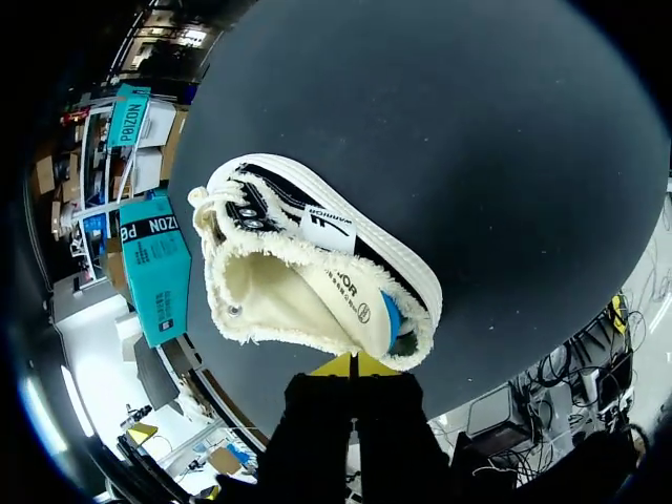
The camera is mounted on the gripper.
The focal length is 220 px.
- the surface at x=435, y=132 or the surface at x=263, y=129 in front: surface at x=435, y=132
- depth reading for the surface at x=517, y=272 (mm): 124
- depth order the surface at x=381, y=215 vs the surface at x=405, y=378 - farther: surface at x=381, y=215
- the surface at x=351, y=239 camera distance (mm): 130
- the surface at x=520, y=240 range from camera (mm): 118
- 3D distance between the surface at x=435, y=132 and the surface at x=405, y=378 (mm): 154
